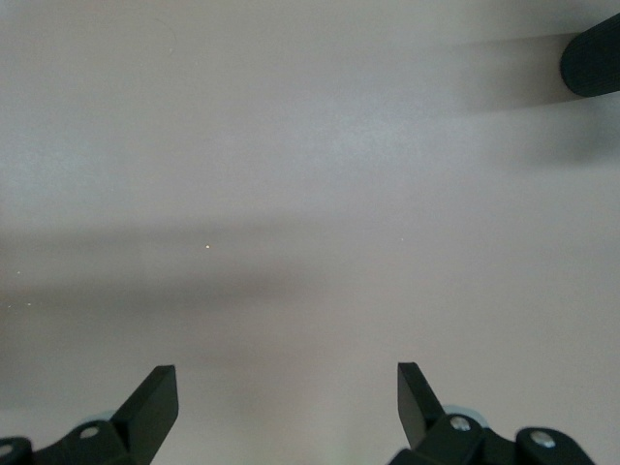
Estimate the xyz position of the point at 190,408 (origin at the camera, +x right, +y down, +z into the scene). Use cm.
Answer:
(-21.2, 30.3, 64.7)

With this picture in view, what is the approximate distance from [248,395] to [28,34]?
2.157 feet

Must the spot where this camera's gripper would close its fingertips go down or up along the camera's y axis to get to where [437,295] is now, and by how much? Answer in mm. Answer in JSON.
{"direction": "down", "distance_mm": 42}

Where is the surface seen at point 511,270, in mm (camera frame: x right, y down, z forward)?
(325, 60, 611)

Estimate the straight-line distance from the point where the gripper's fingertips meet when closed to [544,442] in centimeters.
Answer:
9.9

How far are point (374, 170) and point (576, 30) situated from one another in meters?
0.361

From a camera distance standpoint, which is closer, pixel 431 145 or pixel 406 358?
pixel 431 145

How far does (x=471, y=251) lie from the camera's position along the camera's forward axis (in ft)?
1.987

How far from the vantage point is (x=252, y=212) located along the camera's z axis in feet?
1.948

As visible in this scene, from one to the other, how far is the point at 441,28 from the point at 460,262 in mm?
358

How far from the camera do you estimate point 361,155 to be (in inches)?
22.86

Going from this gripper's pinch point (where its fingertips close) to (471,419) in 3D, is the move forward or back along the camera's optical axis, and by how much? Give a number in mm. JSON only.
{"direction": "back", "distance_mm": 57}

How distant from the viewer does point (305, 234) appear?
600 mm

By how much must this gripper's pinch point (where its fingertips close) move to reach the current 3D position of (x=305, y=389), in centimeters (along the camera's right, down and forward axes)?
(-0.1, 20.9, 48.0)

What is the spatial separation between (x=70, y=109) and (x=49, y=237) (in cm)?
20.5

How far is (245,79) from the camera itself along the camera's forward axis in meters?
0.561

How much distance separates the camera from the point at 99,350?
2.065 feet

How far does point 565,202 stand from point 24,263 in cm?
87.8

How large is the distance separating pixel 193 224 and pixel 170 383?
18.86 inches

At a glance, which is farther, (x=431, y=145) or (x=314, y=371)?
(x=314, y=371)

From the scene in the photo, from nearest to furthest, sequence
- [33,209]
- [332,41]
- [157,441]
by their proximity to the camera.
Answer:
1. [157,441]
2. [332,41]
3. [33,209]

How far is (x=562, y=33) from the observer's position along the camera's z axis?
1.812 feet

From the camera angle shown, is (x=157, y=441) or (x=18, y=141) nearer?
(x=157, y=441)

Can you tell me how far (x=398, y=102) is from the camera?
568mm

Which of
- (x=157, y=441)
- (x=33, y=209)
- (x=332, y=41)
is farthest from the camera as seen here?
(x=33, y=209)

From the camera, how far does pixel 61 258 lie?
603mm

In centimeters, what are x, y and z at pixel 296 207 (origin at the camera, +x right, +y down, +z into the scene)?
(-2.5, -4.1, 59.3)
